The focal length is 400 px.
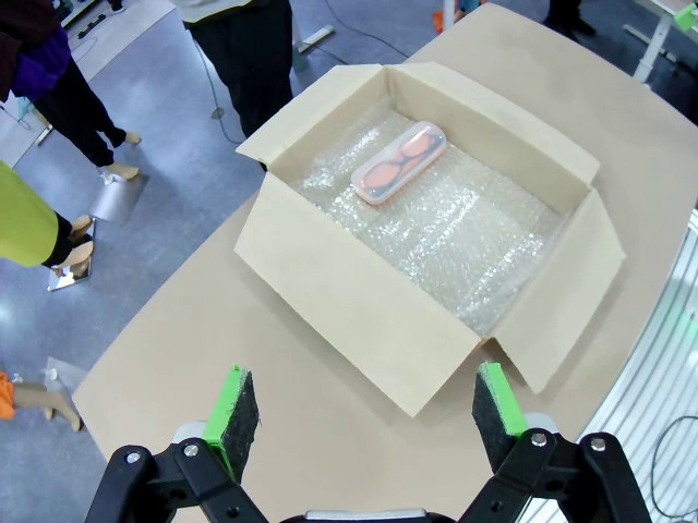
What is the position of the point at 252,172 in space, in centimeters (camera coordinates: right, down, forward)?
(-44.8, -44.3, 177.7)

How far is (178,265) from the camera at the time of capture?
164.8 centimetres

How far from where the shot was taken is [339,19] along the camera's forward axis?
211.2 cm

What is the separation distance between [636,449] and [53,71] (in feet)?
7.09

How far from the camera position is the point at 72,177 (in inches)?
79.40

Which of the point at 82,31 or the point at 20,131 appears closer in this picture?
the point at 20,131

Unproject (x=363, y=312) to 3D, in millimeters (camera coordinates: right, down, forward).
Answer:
(18, 52, 455)

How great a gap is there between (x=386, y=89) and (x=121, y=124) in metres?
2.22

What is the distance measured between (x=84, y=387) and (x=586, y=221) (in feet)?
2.57

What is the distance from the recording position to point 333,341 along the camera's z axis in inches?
18.95

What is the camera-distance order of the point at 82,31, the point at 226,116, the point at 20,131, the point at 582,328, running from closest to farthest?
the point at 582,328
the point at 226,116
the point at 20,131
the point at 82,31

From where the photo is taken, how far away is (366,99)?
22.70 inches

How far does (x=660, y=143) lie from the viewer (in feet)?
1.81

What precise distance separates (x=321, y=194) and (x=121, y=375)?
16.68 inches

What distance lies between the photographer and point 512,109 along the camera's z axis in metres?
0.55

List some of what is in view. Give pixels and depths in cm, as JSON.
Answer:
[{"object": "box", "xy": [328, 269], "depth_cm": 47.4}, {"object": "pink case", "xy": [400, 162], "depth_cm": 56.8}]

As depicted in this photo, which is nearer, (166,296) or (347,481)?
(347,481)

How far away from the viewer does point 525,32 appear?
68.8 centimetres
